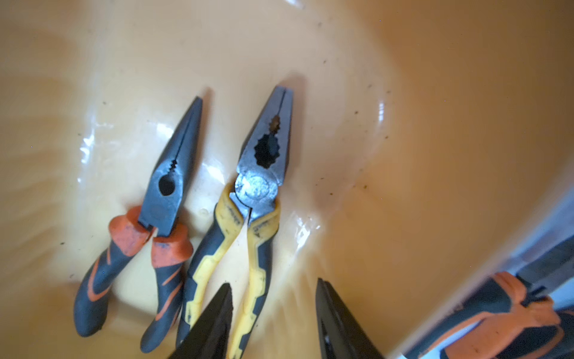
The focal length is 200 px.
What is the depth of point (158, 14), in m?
0.085
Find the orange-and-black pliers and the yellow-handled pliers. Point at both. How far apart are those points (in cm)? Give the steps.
Orange-and-black pliers: pixel (132, 227), depth ≈ 10.4 cm
Yellow-handled pliers: pixel (248, 202), depth ≈ 9.6 cm
Difference in the image plane ≈ 6.2 cm
Depth difference = 10.4 - 9.6 = 0.8 cm
Straight-line distance = √(difference in the image plane² + depth difference²) = √(6.2² + 0.8²) = 6.3 cm
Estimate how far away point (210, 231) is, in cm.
10.5
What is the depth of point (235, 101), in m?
0.099
